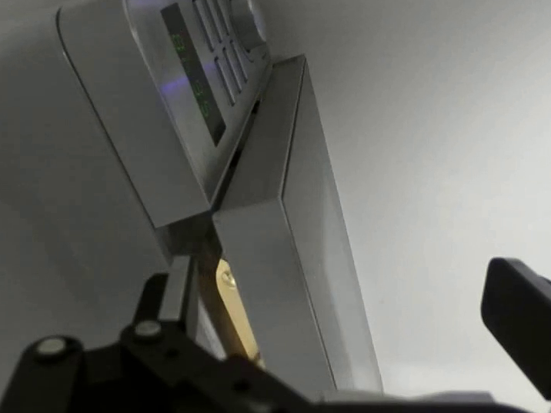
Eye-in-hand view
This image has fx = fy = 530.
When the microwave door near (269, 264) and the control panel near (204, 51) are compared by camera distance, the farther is the control panel.
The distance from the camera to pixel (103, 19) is 16.0cm.
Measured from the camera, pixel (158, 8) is 18.6cm away.
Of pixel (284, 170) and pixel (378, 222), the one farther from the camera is pixel (378, 222).
